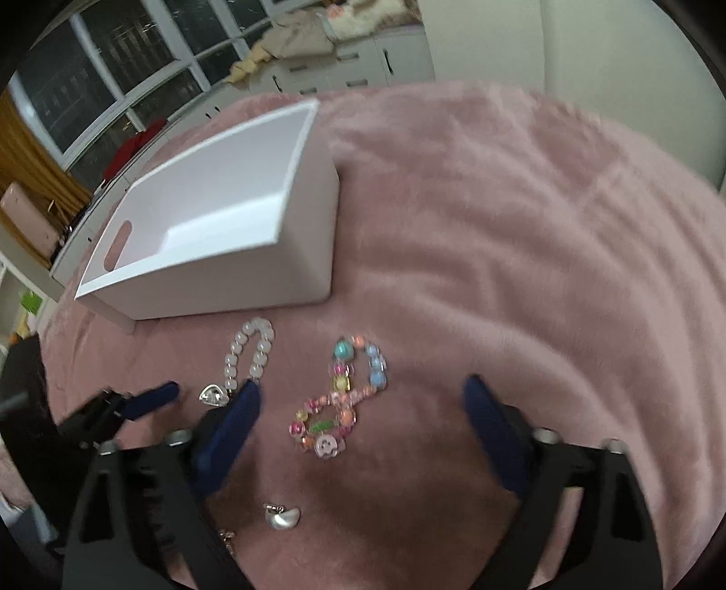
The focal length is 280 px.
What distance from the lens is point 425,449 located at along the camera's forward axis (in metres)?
0.137

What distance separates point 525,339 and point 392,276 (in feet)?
0.332

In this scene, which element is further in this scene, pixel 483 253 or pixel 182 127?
pixel 182 127

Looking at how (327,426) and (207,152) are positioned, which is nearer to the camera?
(327,426)

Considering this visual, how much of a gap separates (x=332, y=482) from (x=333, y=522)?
0.027 metres

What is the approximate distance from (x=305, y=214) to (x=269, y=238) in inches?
1.99

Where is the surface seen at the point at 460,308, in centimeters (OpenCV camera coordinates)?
(6.1, 0.5, 16.9)

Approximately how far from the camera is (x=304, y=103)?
0.213 metres

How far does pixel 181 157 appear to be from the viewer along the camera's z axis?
9.41 inches

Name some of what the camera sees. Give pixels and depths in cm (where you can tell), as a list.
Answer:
- white box (218, 227): 30.7 cm
- colourful bead bracelet (340, 395)
- white bracelet (252, 354)
- silver pendant (284, 515): 13.4 cm

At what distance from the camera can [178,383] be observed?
0.210 m

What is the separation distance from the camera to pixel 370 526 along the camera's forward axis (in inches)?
4.79

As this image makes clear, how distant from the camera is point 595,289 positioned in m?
0.131

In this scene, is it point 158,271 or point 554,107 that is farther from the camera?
point 554,107

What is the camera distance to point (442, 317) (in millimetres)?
170

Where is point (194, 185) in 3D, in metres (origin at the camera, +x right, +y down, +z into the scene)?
(-0.210, -0.143, 0.277)

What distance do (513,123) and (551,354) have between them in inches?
9.89

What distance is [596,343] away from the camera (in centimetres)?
12.3
